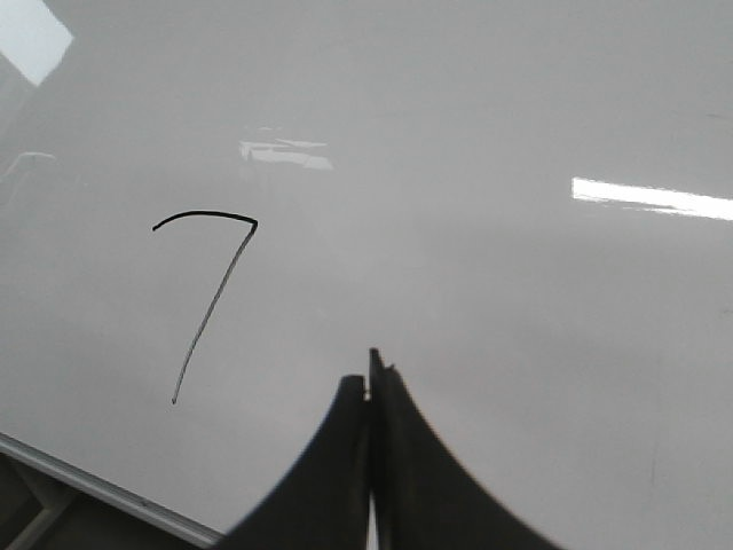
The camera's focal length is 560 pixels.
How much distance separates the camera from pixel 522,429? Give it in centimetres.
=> 34.5 centimetres.
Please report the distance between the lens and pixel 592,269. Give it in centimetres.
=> 32.4 centimetres.
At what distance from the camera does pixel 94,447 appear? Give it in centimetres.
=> 49.9 centimetres.
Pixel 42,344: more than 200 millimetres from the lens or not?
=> Yes.
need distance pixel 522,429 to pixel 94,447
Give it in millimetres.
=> 372 millimetres.
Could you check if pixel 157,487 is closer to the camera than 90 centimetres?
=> Yes.
